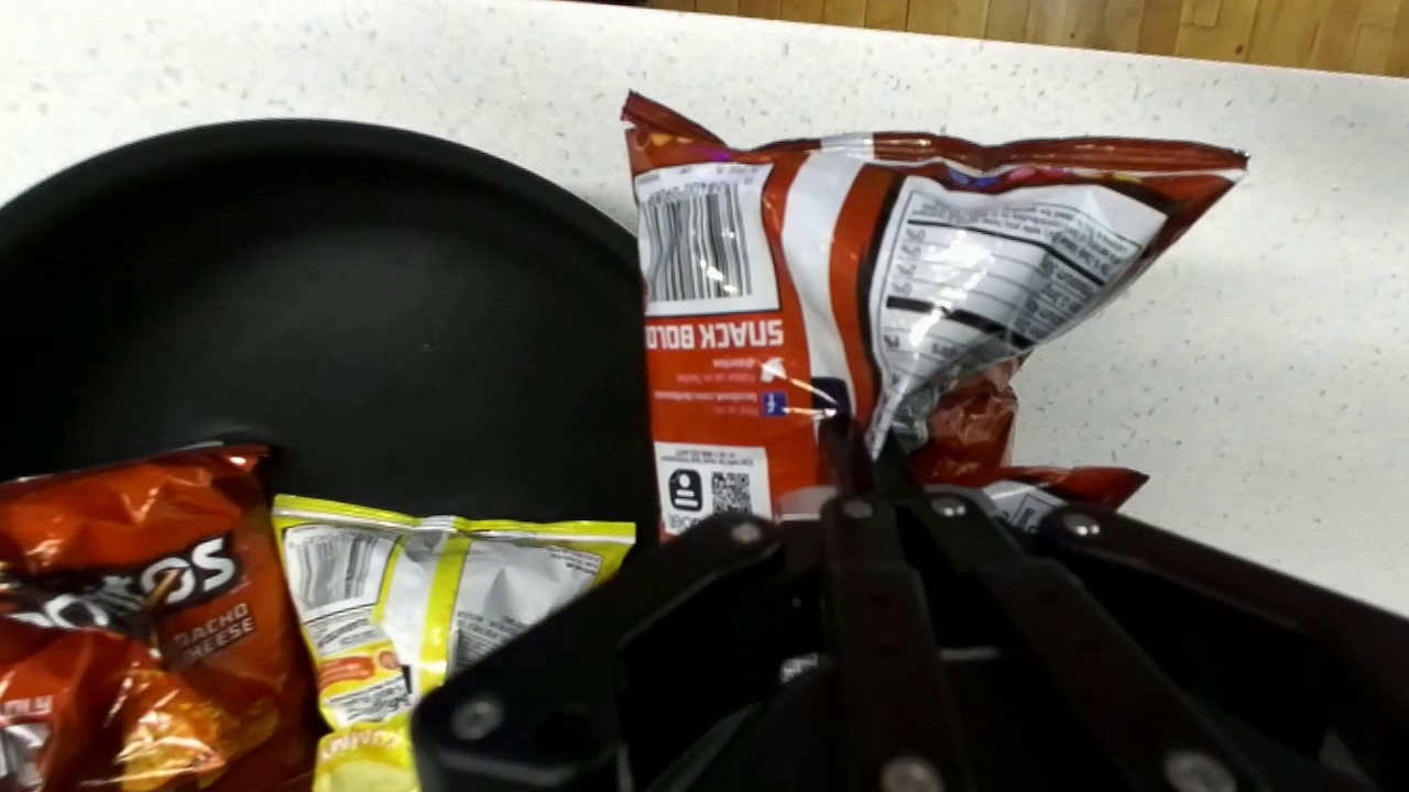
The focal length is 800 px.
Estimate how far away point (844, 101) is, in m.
0.289
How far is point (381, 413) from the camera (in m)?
0.295
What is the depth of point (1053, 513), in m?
0.123
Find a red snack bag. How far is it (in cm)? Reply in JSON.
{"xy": [867, 262], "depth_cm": 15.1}
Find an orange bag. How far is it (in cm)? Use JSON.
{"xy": [154, 672], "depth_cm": 25.6}
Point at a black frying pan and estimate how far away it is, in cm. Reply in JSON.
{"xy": [315, 287], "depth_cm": 28.0}
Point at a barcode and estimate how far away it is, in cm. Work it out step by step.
Position in the image: (335, 553)
Edges: (338, 533), (347, 600)
Apparent span = √((347 - 338)² + (600 - 533)²) = 68 px
Actual span ≈ 2.4 cm
Distance = focal length · actual span / apparent span = 800 · 2.4 / 68 = 28.2 cm
